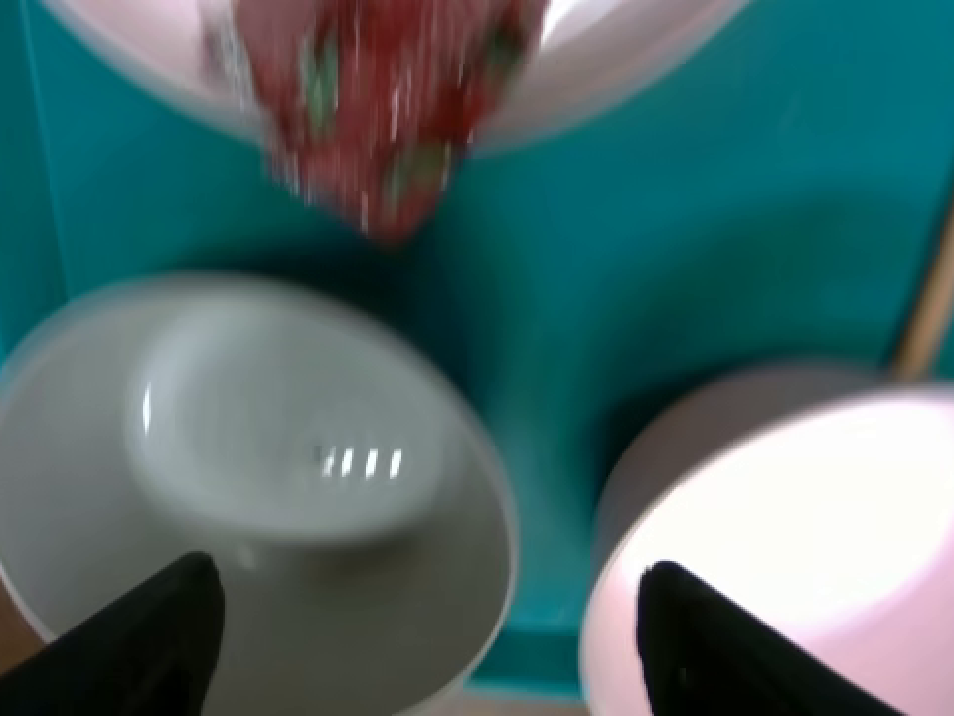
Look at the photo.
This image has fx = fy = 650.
shift to point the gripper at the wrapper (centimeters; count left and down as positive)	(1, -7)
end effector advance needed to reach the wrapper (centimeters)	5
